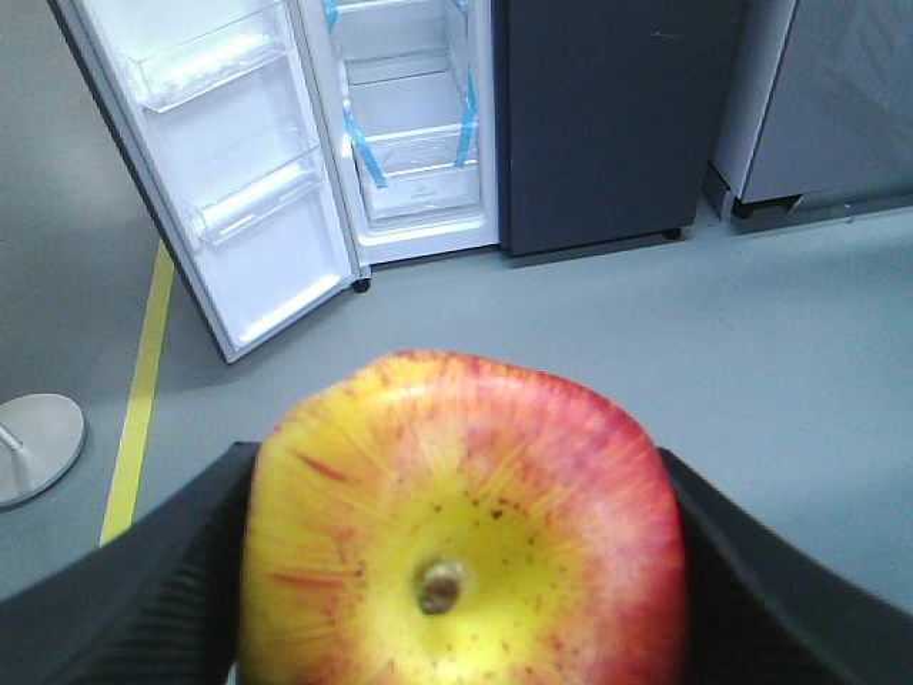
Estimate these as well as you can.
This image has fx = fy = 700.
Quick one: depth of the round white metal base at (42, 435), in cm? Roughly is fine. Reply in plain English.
It's 148 cm away.
